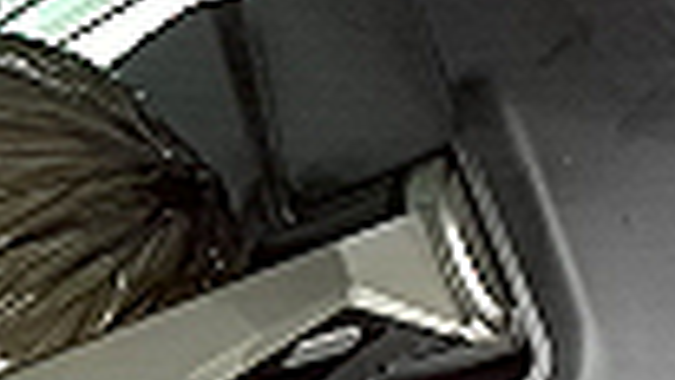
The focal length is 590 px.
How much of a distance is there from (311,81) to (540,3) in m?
0.194

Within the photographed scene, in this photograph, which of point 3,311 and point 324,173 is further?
point 324,173

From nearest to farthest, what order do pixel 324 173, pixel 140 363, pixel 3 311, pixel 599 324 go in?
1. pixel 140 363
2. pixel 3 311
3. pixel 599 324
4. pixel 324 173

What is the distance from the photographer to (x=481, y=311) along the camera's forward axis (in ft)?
1.137

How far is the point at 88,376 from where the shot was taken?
163 millimetres

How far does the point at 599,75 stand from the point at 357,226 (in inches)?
7.33

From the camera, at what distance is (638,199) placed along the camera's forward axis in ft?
1.195

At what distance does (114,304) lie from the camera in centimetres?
29.9

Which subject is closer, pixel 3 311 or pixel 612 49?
pixel 3 311

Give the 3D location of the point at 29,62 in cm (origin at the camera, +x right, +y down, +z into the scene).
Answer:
(-16.4, -6.8, 33.2)

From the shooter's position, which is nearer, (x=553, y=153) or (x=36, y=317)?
(x=36, y=317)

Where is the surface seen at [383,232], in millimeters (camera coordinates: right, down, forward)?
(24, 23, 310)

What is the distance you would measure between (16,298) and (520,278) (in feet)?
0.924

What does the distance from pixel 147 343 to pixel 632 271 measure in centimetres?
30.6

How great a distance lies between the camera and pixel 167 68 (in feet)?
1.915

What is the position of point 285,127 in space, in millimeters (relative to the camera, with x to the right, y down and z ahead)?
(-44, -53, 517)

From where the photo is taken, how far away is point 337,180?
1.564 ft

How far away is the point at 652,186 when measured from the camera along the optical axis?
1.186ft

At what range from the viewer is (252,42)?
0.545m

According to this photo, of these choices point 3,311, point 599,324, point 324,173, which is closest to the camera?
point 3,311

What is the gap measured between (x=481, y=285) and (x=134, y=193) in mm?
202

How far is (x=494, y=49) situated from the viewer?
1.353 ft

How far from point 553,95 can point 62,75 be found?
0.299m
